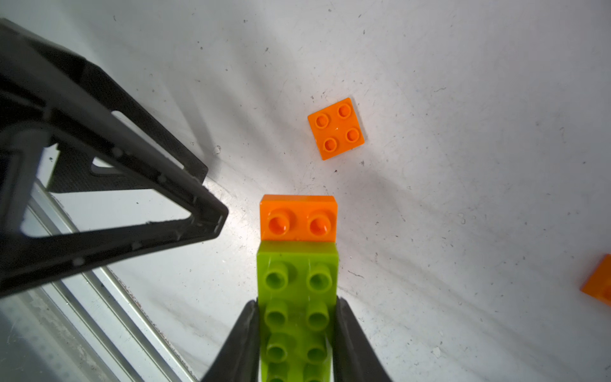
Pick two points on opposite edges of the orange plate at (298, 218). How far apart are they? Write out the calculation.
True span ≈ 3.2 cm
Edges: (260, 217), (336, 219)
Span in the image = sqrt((336 - 260)^2 + (219 - 217)^2) = 76 px
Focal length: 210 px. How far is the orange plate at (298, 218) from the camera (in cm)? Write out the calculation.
Distance from the camera = focal length * true span / span in the image = 210 * 3.2 / 76 = 8.8 cm
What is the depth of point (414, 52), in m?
0.15
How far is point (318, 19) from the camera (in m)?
0.15
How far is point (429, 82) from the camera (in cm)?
15.3
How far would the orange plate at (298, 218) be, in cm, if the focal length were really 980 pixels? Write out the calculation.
Distance from the camera = focal length * true span / span in the image = 980 * 3.2 / 76 = 41.3 cm
